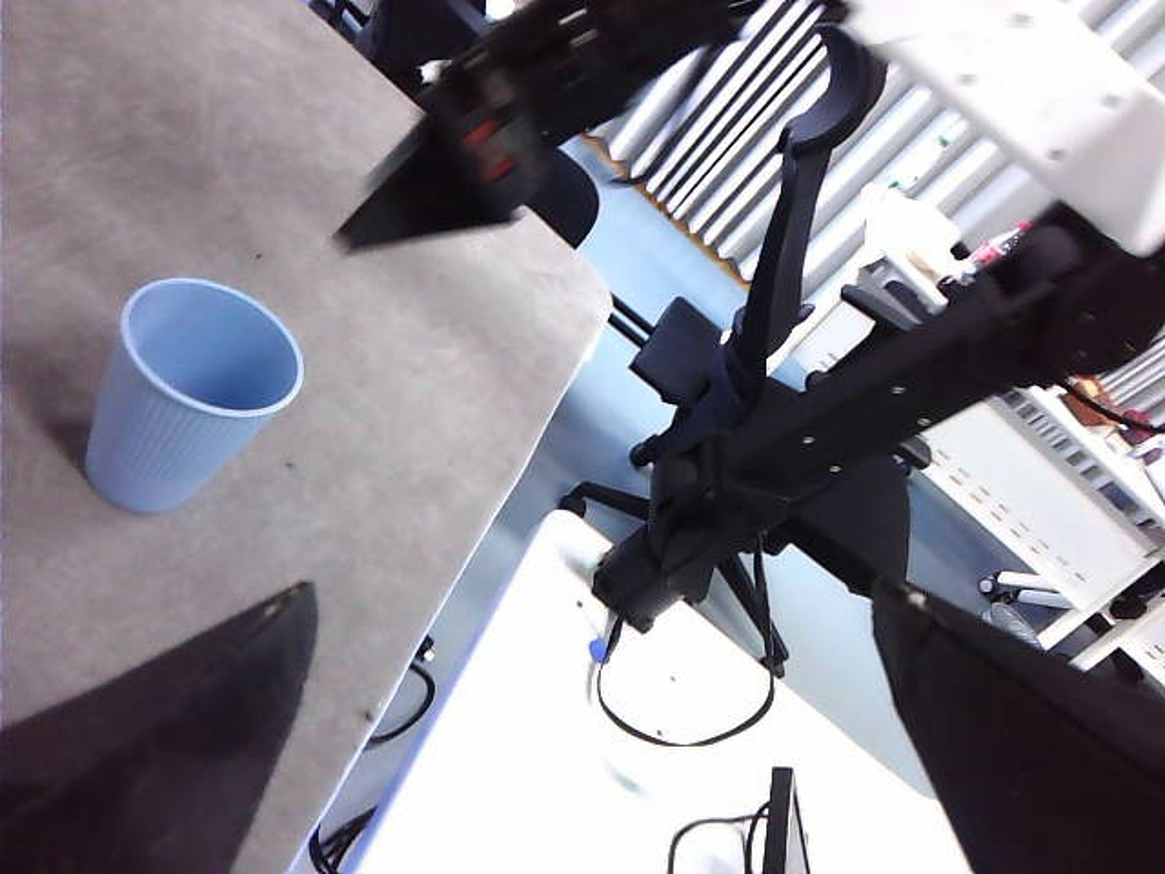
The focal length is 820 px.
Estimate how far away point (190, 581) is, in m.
0.432
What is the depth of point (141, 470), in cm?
41.1
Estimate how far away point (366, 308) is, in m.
0.653
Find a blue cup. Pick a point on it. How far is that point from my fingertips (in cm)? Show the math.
Where the fingertips would meet: pixel (595, 605), depth ≈ 13.3 cm
Blue cup: pixel (204, 365), depth ≈ 43.8 cm
Ahead = object depth - fingertip depth = 43.8 - 13.3 = 30.5 cm
Right of the fingertips ≈ -20.6 cm
Down from the fingertips ≈ -6.5 cm
Straight-line distance = √(ahead² + right² + down²) = √(30.5² + (-20.6)² + (-6.5)²) = 37.4 cm
